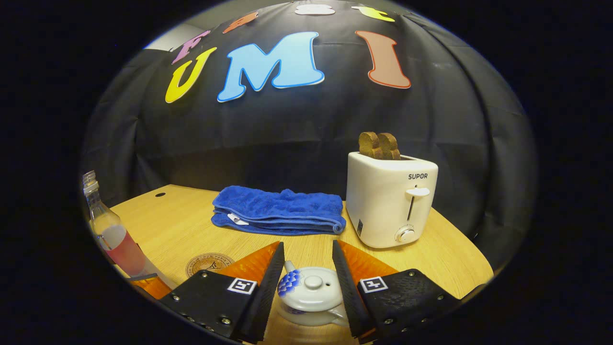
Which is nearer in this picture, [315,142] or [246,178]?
[315,142]

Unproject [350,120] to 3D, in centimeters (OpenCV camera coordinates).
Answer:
(12.0, -17.1, 38.2)

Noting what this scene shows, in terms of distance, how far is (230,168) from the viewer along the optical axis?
458mm

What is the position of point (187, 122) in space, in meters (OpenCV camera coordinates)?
(-0.471, -0.240, 0.429)

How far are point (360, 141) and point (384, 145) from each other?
57mm

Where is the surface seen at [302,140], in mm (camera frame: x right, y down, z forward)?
(-12, -110, 407)

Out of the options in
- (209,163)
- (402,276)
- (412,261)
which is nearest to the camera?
(402,276)

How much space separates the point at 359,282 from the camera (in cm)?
6.3

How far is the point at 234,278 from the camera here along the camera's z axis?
6.1cm

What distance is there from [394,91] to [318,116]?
0.852ft

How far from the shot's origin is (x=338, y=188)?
0.435 m

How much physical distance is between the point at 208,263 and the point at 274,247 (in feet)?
0.533

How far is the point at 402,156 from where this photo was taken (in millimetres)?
275

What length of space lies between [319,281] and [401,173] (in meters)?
0.173

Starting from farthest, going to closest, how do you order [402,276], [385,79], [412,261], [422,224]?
1. [385,79]
2. [422,224]
3. [412,261]
4. [402,276]

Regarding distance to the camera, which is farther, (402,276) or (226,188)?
(226,188)

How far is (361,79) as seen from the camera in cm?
34.2

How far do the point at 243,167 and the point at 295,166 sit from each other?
16.8 centimetres

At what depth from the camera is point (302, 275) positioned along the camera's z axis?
0.320ft

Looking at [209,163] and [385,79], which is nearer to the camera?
[385,79]

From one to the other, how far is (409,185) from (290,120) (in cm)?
34.1

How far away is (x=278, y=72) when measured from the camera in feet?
1.157

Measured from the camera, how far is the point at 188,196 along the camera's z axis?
0.456 m
